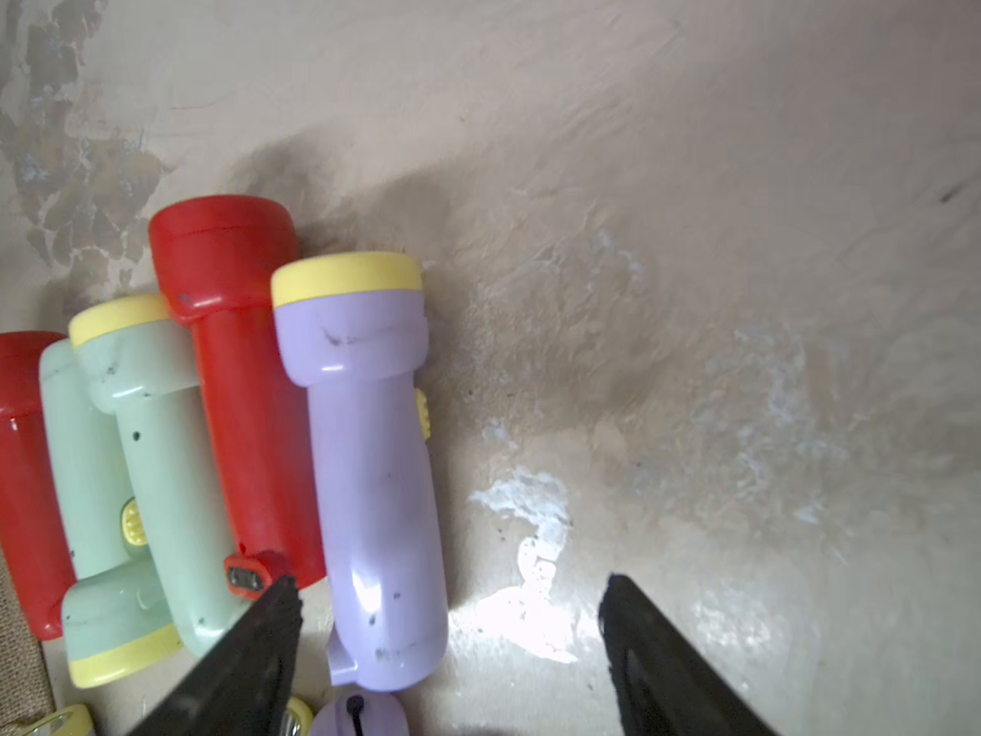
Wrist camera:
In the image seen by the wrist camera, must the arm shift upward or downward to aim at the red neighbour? up
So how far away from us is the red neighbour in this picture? 5 in
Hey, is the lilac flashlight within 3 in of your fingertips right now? yes
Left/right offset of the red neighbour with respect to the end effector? left: 3 in
